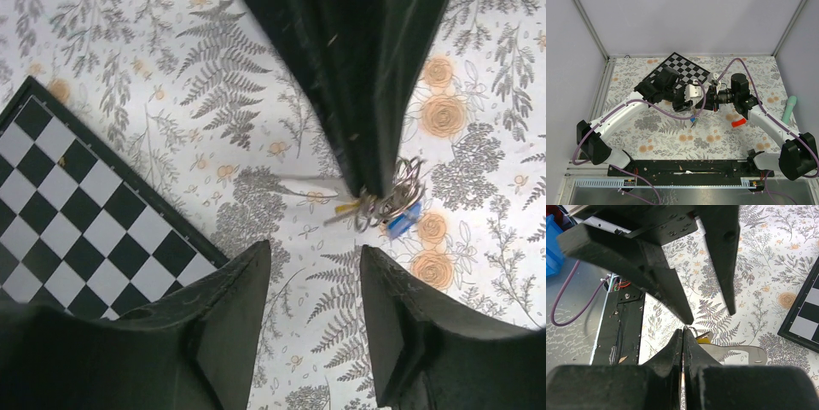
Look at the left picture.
Tell me which way, left or right, the TCP should go for the black-and-white checkerboard at pixel (56, 214).
For the black-and-white checkerboard at pixel (56, 214), it's left.
How far laterally do the gripper fingers have to travel to be aligned with the blue tag at pixel (401, 221)? Round it.
About 0.08 meters right, I think.
Tell me whether the jaws would still fall short of the black-and-white checkerboard at pixel (56, 214) once pushed 0.1 meters along their axis.
Yes
Along the approach direction, how far is the blue tag at pixel (401, 221) past the fingertips? Round it.
Still 0.14 meters.
